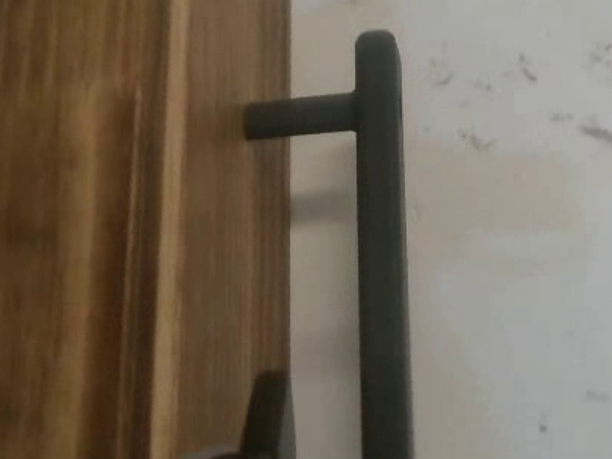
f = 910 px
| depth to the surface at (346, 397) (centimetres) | 35 |
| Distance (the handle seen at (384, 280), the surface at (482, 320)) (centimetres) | 5 |
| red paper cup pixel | Can't see any red paper cup. |
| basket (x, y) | Not visible. |
